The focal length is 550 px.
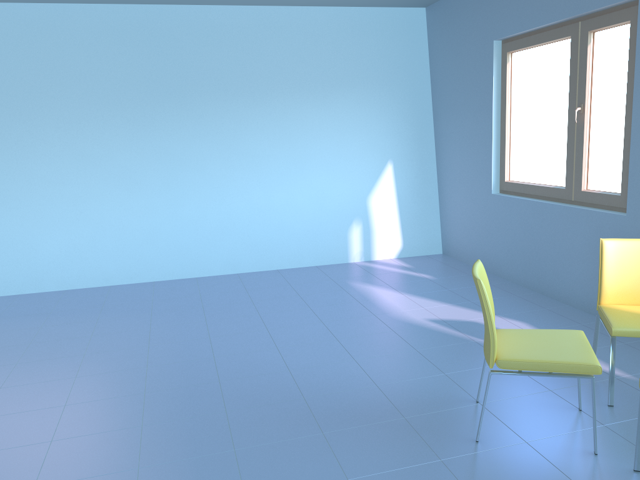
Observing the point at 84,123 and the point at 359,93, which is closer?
the point at 84,123

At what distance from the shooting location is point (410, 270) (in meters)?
5.18

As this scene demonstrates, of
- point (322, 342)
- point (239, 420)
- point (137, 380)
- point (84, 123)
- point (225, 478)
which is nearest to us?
point (225, 478)

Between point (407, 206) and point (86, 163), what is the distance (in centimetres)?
308

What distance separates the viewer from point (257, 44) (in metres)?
5.23

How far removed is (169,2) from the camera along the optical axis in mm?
4922

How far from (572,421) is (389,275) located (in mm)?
2666

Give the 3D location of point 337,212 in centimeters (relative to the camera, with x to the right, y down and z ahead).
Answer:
(17, -27, 549)

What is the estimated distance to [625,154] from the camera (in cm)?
342

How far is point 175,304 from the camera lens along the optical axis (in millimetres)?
4451

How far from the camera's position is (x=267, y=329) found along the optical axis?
3.78 m

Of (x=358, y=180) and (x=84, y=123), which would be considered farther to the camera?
(x=358, y=180)

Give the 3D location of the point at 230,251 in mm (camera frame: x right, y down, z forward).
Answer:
(-855, 111, 5322)

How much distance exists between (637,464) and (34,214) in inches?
188

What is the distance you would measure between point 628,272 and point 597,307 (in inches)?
9.2

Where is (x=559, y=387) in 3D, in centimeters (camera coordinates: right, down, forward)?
(119, 73, 275)

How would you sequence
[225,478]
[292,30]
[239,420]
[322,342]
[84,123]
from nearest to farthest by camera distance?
[225,478], [239,420], [322,342], [84,123], [292,30]

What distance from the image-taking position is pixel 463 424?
8.07ft

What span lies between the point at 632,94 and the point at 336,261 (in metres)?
3.02

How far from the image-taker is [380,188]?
18.3 feet

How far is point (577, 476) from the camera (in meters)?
2.06

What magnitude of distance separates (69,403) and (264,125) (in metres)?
3.19

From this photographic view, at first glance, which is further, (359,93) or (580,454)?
(359,93)
